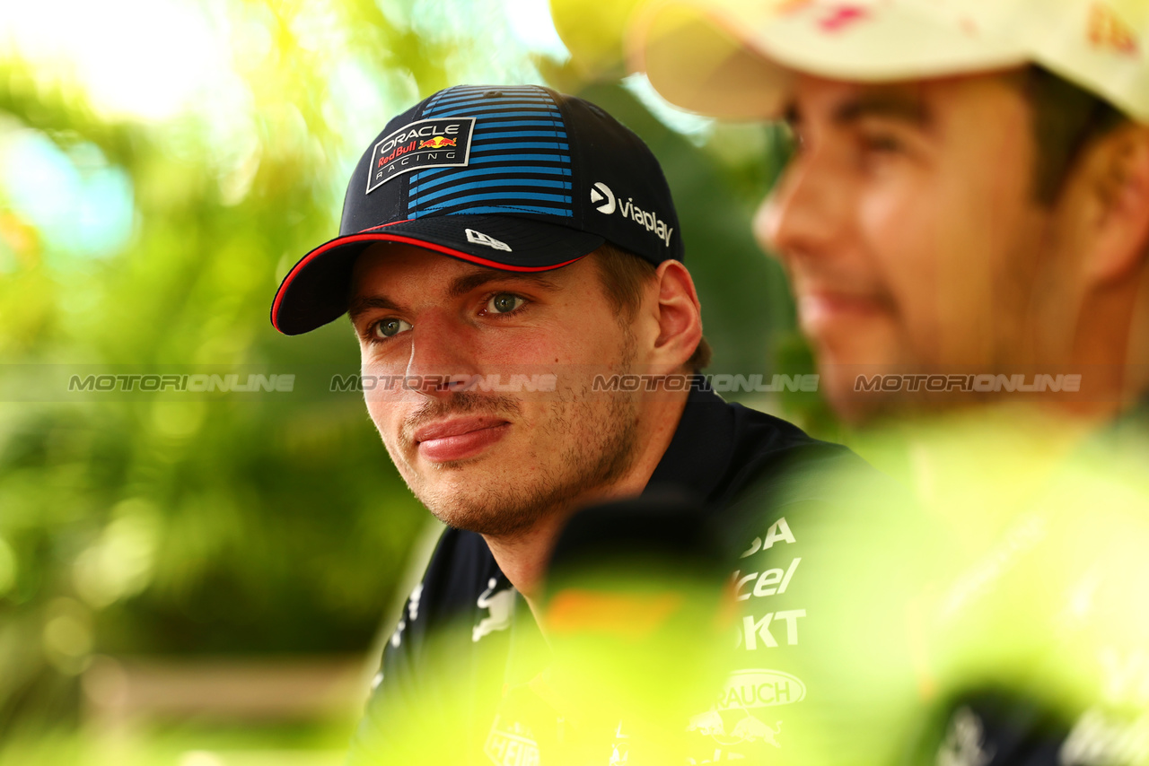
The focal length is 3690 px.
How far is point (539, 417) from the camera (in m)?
1.677
